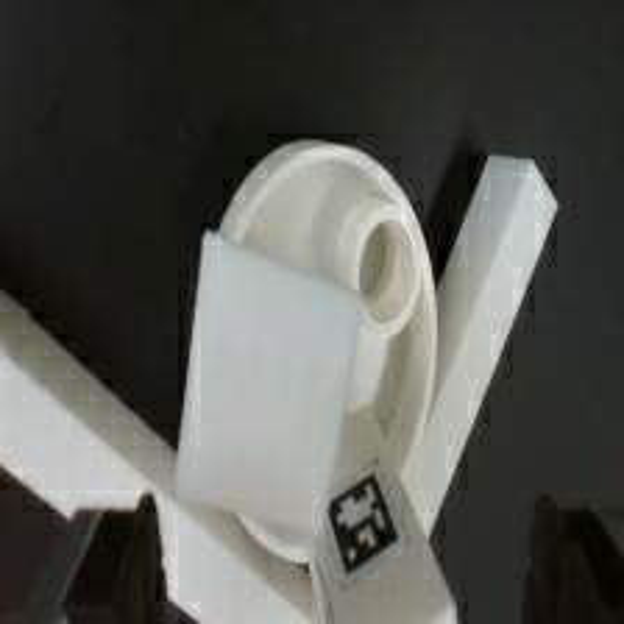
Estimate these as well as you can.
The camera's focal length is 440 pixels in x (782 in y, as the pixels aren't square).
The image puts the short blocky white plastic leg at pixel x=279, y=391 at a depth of 0.10 m.
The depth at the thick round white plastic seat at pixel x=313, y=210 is 0.19 m.
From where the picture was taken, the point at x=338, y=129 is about 0.20 m away.
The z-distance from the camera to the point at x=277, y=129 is 0.19 m.
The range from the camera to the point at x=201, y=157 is 0.19 m.
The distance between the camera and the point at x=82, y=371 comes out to 0.18 m.
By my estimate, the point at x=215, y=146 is 0.19 m from the camera.
